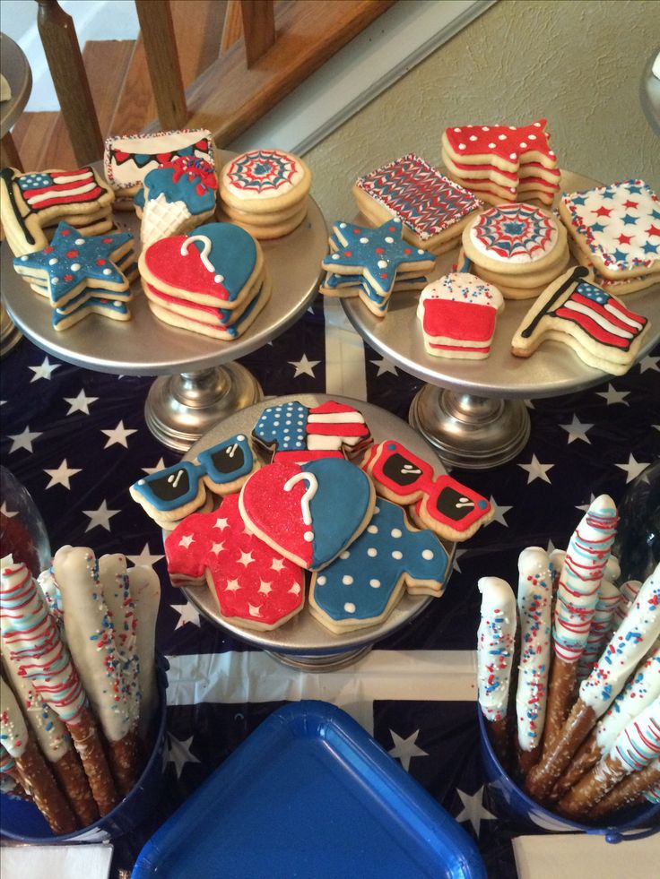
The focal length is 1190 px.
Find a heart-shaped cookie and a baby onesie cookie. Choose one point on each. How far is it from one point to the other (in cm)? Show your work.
Heart-shaped cookie: at (308, 508), depth ≈ 81.5 cm
Baby onesie cookie: at (377, 573), depth ≈ 80.2 cm
Gap in the image plane ≈ 6.4 cm
Depth gap = 81.5 - 80.2 = 1.3 cm
Straight-line distance = √(gap in the image plane² + depth gap²) = √(6.4² + 1.3²) = 6.5 cm
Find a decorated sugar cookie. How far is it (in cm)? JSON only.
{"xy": [235, 568], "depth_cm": 80.8}
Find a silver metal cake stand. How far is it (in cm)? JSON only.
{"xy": [303, 627], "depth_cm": 79.4}
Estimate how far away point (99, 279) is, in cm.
90.1
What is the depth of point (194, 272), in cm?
89.7
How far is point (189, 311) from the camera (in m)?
0.90
